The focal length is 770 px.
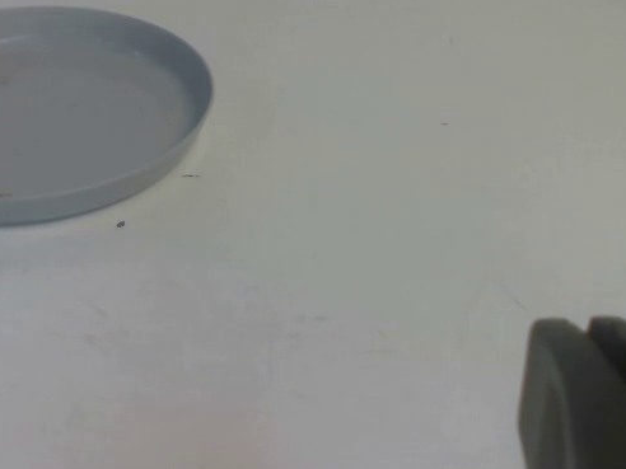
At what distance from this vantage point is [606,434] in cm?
8.3

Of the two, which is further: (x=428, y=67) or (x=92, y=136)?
(x=428, y=67)

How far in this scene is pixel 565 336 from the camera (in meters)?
0.109

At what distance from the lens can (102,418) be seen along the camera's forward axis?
10.47 inches

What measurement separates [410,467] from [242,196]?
155mm

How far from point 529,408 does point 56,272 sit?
0.243 meters

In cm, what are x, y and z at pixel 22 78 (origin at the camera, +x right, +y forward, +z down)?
(-16.1, 42.7, -8.7)

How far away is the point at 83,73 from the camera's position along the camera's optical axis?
1.422 feet

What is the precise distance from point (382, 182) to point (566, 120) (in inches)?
4.84

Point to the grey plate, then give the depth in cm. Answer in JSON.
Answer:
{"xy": [31, 112], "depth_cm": 40.2}

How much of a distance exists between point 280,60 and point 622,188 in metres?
0.206

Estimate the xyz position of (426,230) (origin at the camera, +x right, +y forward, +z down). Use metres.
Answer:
(0.052, 0.351, -0.002)

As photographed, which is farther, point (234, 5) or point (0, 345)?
point (234, 5)

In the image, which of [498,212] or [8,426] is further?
[498,212]

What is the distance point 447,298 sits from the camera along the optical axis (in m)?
0.320

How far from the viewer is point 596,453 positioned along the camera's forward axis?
0.079 meters

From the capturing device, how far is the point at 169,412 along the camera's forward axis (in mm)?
269

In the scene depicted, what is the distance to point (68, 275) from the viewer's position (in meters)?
0.317
